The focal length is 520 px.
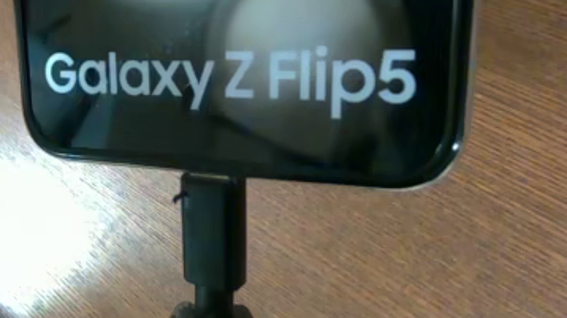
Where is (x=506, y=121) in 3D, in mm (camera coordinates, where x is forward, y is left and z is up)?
(225, -91, 16)

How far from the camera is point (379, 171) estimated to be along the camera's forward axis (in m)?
0.070

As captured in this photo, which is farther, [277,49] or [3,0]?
[3,0]

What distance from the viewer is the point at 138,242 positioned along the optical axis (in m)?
0.276

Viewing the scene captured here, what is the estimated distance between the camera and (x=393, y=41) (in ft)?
0.217

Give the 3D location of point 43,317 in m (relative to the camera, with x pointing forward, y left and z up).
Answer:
(0.290, 0.141, -0.094)

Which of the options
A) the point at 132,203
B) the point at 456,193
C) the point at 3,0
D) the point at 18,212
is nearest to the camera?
the point at 456,193

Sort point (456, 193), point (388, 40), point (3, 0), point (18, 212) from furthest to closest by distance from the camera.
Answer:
point (3, 0)
point (18, 212)
point (456, 193)
point (388, 40)

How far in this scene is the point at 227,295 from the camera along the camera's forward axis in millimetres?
86

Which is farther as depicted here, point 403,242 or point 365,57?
point 403,242

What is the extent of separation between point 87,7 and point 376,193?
0.603 ft

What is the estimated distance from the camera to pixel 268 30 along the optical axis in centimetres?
6.9

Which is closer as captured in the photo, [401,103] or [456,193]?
[401,103]

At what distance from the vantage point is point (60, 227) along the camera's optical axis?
0.971ft

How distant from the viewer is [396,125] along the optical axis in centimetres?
6.9

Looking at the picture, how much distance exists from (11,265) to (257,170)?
0.292m

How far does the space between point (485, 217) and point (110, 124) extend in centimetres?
18.4

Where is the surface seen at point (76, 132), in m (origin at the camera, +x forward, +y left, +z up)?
(0.077, 0.033, 0.004)

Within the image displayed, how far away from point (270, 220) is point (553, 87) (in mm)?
134

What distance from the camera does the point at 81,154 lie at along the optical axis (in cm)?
7.9

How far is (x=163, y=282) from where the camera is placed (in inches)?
10.51

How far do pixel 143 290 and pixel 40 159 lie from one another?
11.4 centimetres

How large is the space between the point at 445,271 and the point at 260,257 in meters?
0.083
